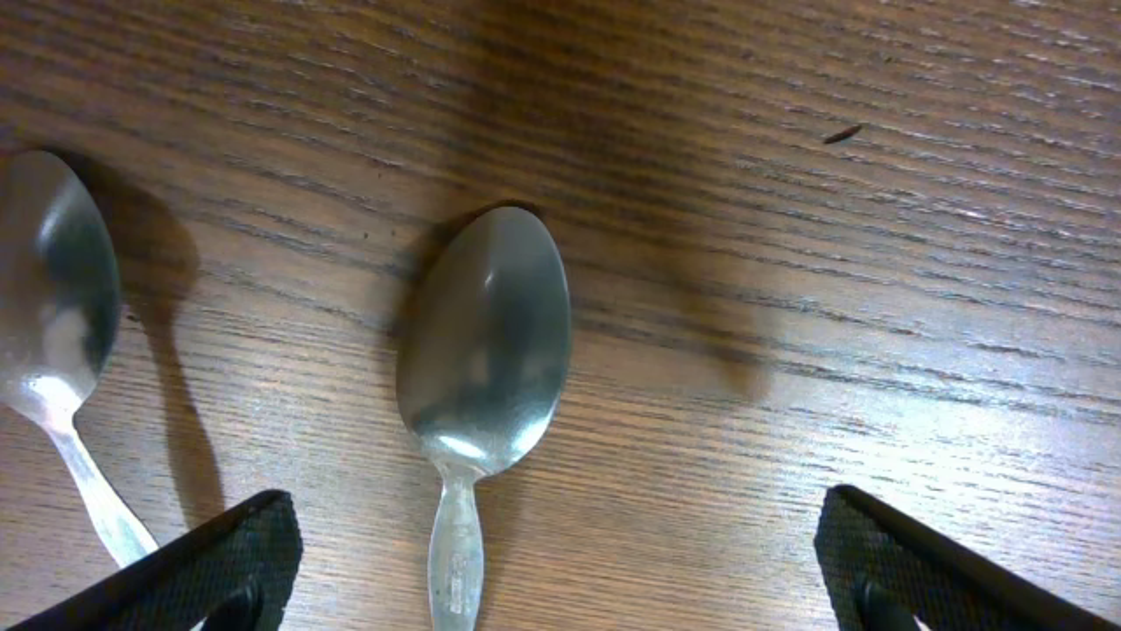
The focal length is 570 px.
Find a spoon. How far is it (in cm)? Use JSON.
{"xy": [487, 339], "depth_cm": 9.0}
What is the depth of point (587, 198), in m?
0.090
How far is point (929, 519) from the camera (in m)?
0.118
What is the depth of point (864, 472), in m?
0.113
